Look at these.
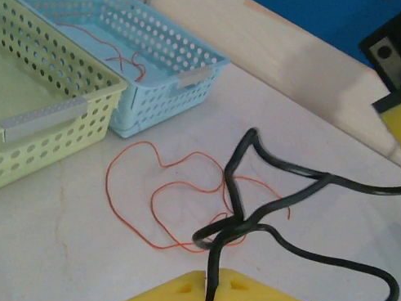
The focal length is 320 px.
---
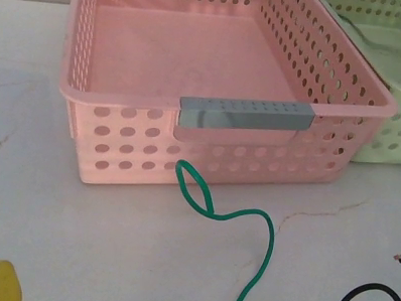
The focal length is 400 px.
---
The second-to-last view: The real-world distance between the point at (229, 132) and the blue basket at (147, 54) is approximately 21 centimetres.
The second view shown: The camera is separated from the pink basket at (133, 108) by 21 centimetres.
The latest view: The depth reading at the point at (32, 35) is 39 centimetres.
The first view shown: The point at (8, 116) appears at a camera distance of 36 centimetres.
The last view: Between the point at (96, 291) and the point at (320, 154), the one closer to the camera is the point at (96, 291).
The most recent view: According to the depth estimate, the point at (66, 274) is 22 centimetres from the camera.
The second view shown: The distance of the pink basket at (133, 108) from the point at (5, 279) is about 13 centimetres.
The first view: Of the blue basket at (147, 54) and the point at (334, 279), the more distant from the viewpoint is the blue basket at (147, 54).
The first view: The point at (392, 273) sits 39 centimetres from the camera.
